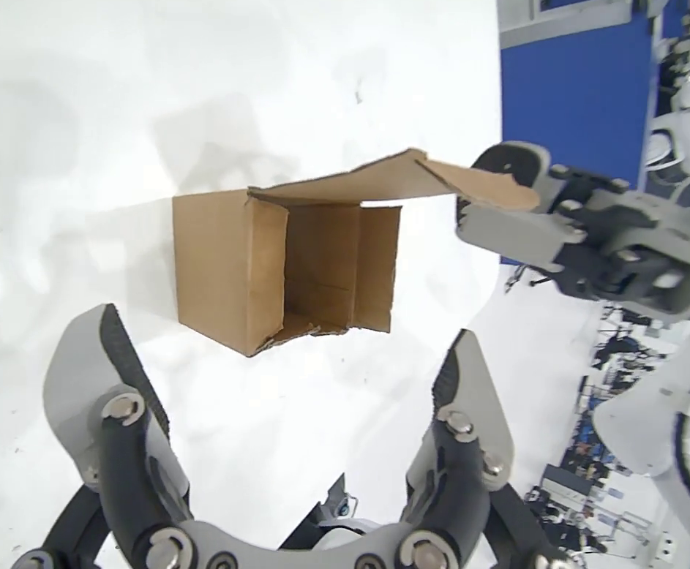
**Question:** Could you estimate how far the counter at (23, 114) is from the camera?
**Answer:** 5.7 inches

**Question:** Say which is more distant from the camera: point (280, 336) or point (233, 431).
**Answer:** Point (233, 431)

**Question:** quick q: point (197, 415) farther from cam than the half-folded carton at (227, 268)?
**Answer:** Yes

